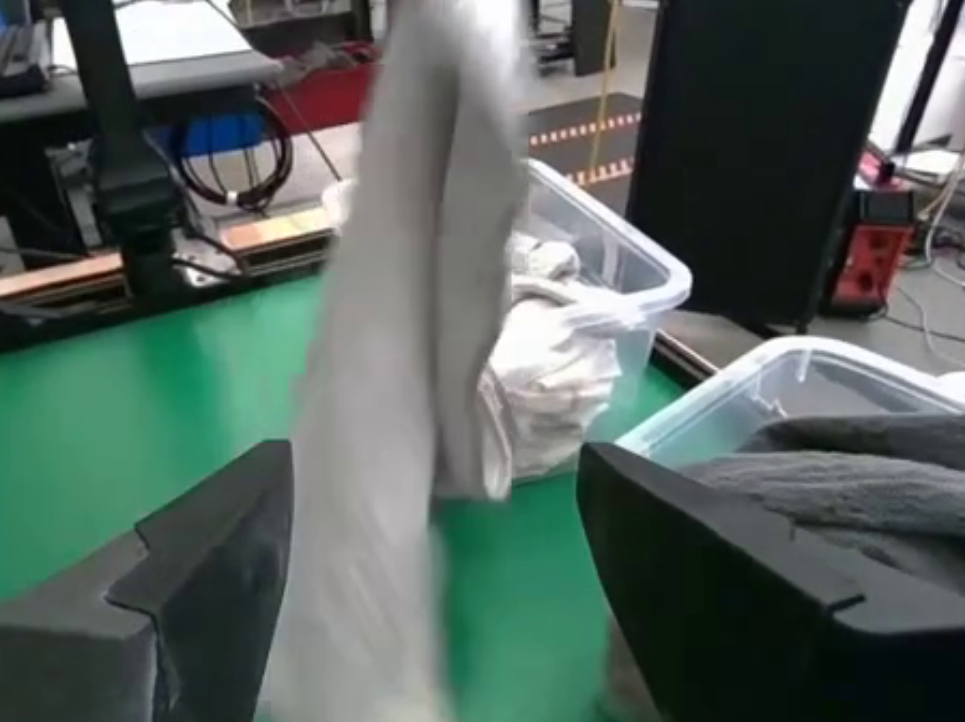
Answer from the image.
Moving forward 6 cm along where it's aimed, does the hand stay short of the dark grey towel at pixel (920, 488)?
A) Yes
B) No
A) Yes
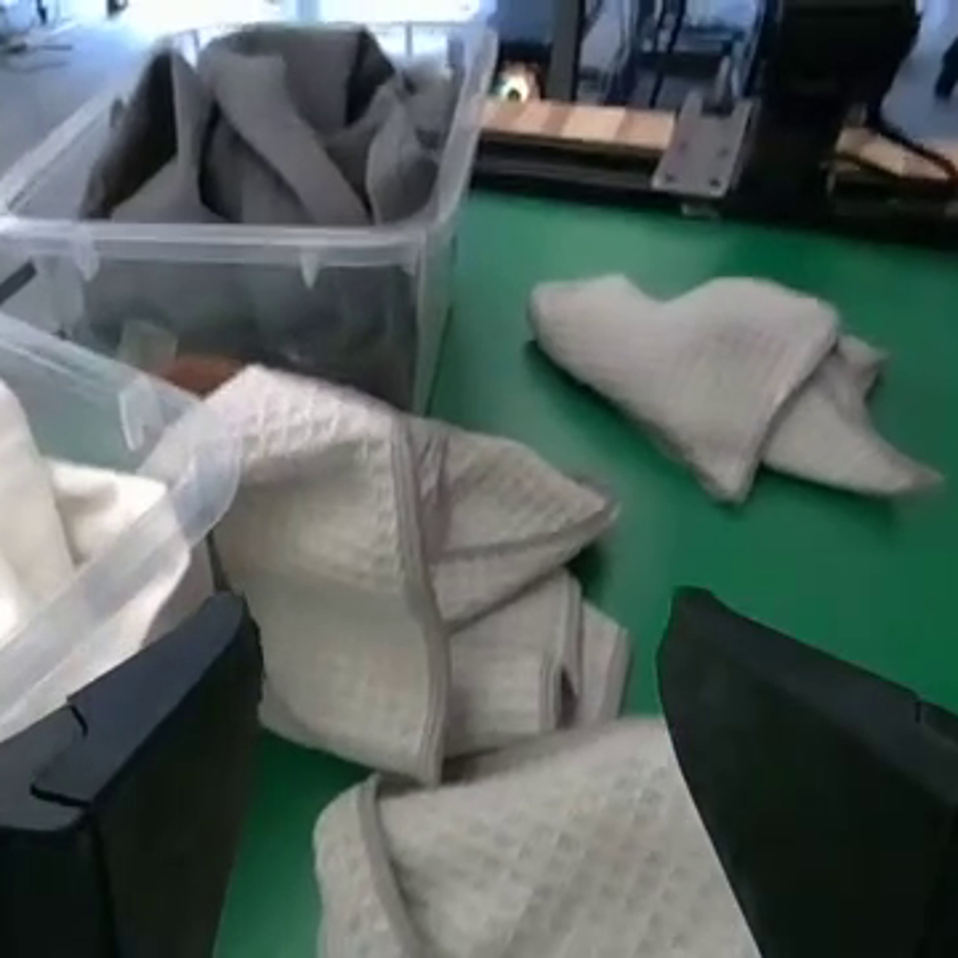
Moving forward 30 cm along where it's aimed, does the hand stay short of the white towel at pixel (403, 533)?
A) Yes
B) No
B) No
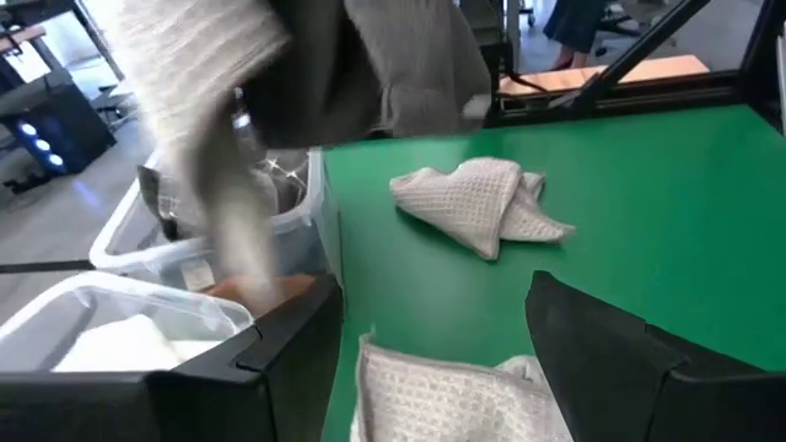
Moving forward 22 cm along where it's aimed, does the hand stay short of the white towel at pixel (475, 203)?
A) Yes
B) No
A) Yes
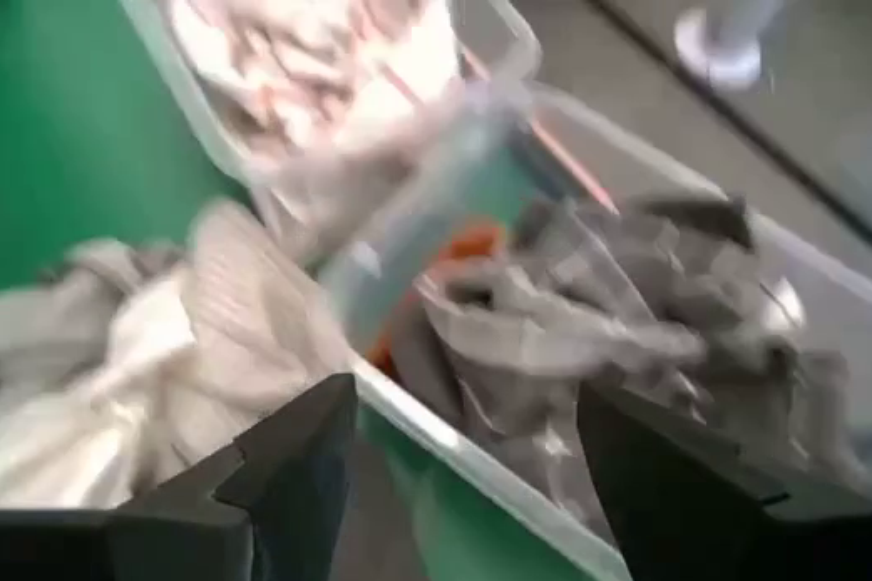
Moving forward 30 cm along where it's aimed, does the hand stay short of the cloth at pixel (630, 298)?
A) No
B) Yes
A) No
